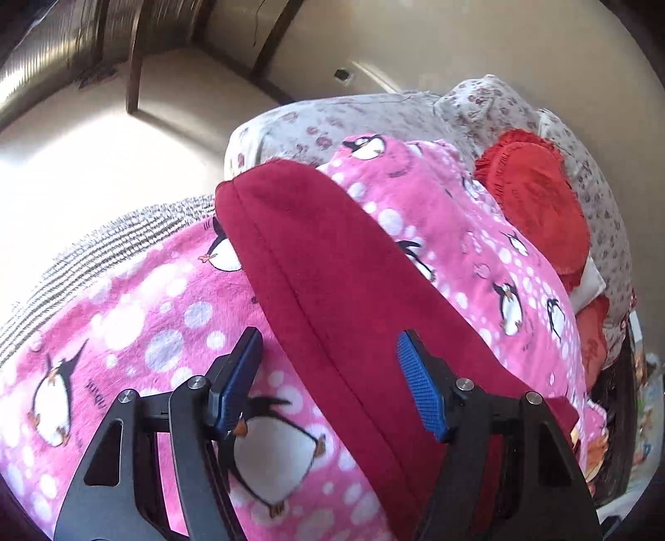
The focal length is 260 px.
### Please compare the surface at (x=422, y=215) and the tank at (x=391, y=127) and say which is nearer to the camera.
I can't see the tank here.

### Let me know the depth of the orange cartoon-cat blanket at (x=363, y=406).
This image doesn't seem to have an orange cartoon-cat blanket in it.

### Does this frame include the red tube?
No

